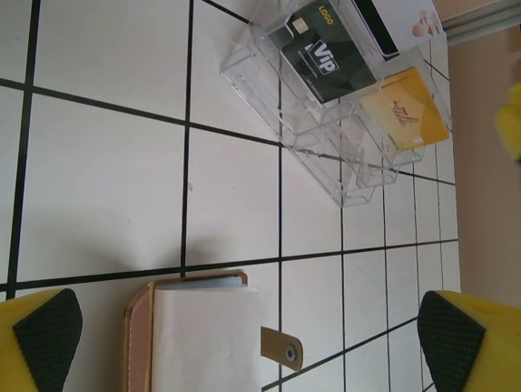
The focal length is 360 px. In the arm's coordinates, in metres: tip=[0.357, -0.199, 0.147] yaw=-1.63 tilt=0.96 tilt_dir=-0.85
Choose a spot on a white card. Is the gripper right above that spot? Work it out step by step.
White card: pixel (382, 1)
Where the gripper would land: (64, 267)
Error right in the picture ≈ 0.184 m
Error up in the picture ≈ 0.195 m
Picture right, in the arm's axes = (cos(yaw), sin(yaw)) = (cos(-1.63), sin(-1.63)) = (-0.059, -0.998)
Picture up, in the arm's axes = (-sin(yaw), cos(yaw)) = (0.998, -0.059)
Move = error right · picture right + error up · picture up = 0.184 · (-0.059, -0.998) + 0.195 · (0.998, -0.059) = (0.184, -0.195) m
Goal = tip + move = (0.357, -0.199) + (0.184, -0.195) = (0.541, -0.394) m
Distance to move = √(0.184² + (-0.195)²) = 0.268 m
Lined up (within 0.02 m)? 0.268 ≥ 0.02, so no
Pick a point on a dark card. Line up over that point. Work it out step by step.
Dark card: pixel (319, 46)
Where the gripper would land: (64, 267)
Error right in the picture ≈ 0.154 m
Error up in the picture ≈ 0.160 m
Picture right, in the arm's axes = (cos(yaw), sin(yaw)) = (cos(-1.63), sin(-1.63)) = (-0.059, -0.998)
Picture up, in the arm's axes = (-sin(yaw), cos(yaw)) = (0.998, -0.059)
Move = error right · picture right + error up · picture up = 0.154 · (-0.059, -0.998) + 0.160 · (0.998, -0.059) = (0.151, -0.163) m
Goal = tip + move = (0.357, -0.199) + (0.151, -0.163) = (0.508, -0.362) m
Distance to move = √(0.151² + (-0.163)²) = 0.222 m
Lined up already (within 0.02 m)? 0.222 ≥ 0.02, so no
